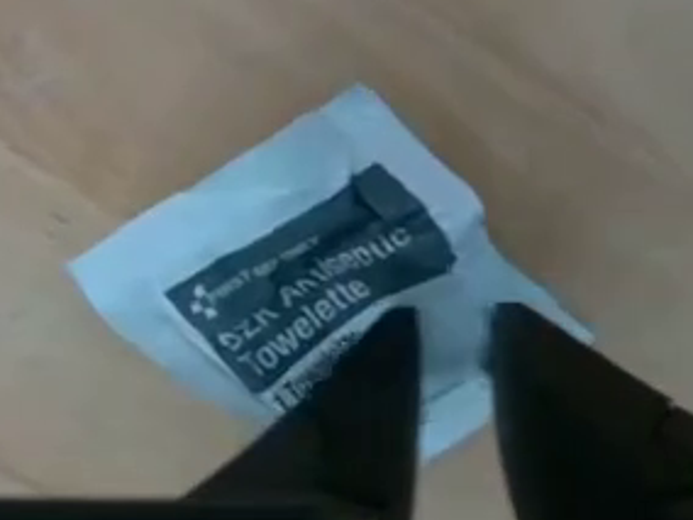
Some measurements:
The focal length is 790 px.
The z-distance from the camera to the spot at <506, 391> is 9.4 centimeters.
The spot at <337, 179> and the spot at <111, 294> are 3.6 centimeters apart.
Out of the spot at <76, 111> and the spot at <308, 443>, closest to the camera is the spot at <308, 443>.
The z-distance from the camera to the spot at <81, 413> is 13.1 centimeters.
